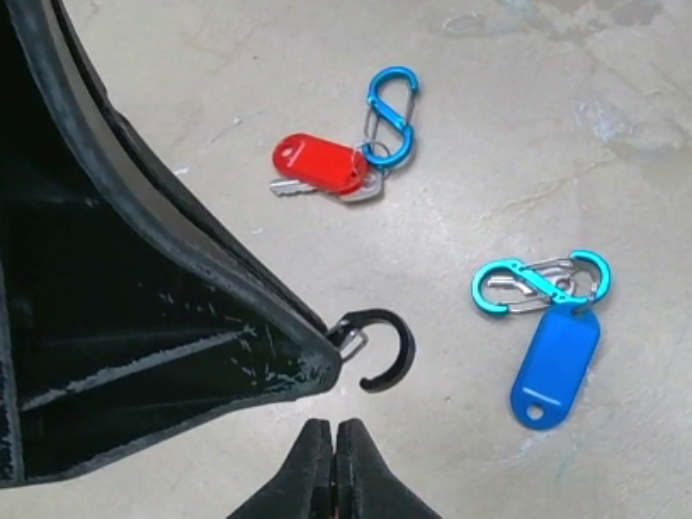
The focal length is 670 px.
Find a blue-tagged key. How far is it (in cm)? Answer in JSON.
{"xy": [568, 334], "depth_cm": 24.6}
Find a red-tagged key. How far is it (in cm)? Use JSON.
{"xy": [330, 165], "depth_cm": 29.6}
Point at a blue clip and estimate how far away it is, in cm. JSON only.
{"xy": [398, 121], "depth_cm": 29.2}
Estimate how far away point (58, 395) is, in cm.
12.4
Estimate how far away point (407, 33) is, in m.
0.312
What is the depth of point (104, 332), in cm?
13.1
